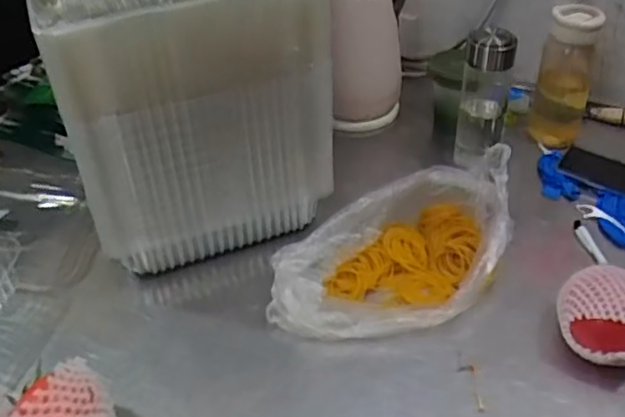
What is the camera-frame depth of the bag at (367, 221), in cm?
69.5
